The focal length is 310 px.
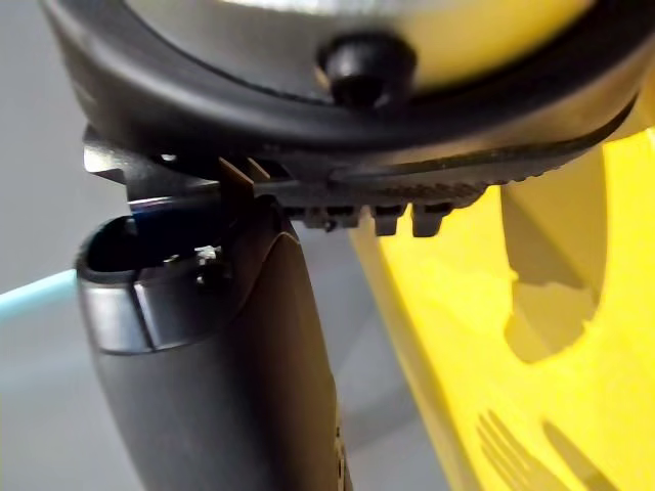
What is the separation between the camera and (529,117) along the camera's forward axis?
5.1cm

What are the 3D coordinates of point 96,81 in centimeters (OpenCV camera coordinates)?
(-3.8, -2.8, 4.8)

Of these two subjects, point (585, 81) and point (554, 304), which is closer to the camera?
point (585, 81)

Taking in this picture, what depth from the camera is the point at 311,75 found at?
0.05 meters

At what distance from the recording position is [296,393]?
6.8 cm

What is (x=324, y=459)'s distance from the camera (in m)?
0.08

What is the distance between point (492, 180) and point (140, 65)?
7.1cm

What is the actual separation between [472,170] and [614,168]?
44 mm

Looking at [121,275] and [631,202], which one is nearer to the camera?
[121,275]

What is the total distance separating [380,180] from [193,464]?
6.6cm

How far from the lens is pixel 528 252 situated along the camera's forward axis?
11.8 centimetres

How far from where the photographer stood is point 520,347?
0.484ft

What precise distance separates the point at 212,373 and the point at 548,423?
0.548 feet

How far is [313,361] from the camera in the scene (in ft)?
0.25

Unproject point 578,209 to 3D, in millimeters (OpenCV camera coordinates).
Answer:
(74, -13, 91)

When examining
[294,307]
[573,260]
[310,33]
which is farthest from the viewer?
[573,260]

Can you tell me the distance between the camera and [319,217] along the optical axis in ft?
0.33

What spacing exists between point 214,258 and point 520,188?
108mm

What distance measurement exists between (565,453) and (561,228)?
0.12m

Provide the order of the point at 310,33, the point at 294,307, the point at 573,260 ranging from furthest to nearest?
the point at 573,260
the point at 294,307
the point at 310,33

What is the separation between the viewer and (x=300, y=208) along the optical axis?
0.09 meters

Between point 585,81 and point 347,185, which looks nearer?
point 585,81

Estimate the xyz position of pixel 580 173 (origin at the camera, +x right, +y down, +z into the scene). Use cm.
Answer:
(7.0, -2.2, 8.6)
